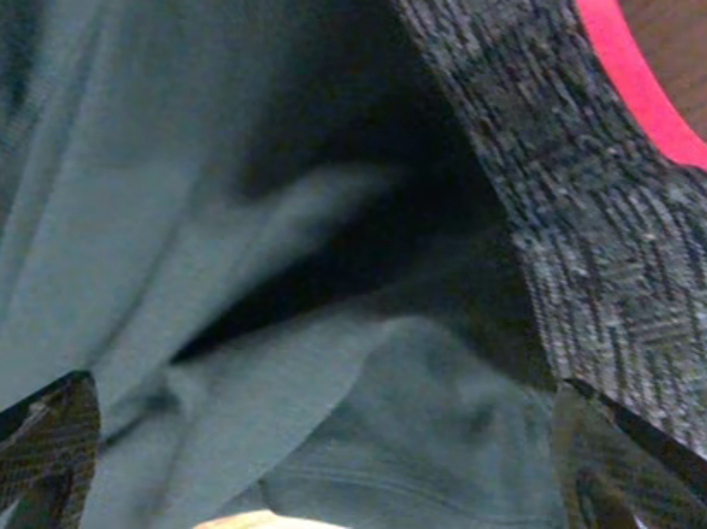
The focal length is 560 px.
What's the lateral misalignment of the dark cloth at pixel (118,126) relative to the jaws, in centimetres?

7.1 cm left

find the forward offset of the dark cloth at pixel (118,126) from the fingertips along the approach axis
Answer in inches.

4.4 in

